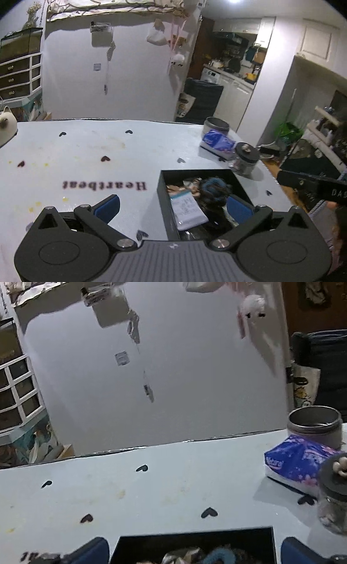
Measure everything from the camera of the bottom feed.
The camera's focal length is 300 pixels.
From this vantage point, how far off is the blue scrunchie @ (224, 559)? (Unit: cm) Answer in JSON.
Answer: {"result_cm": 31.1}
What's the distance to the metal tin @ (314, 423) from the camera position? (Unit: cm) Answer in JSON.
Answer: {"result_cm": 56.2}
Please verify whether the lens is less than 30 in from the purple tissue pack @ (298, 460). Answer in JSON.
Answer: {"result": true}
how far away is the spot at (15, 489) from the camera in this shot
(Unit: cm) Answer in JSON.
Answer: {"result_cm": 72.9}
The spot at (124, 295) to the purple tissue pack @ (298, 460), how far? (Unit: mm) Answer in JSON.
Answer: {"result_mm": 1018}
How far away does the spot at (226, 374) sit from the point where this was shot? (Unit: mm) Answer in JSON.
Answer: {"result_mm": 1254}
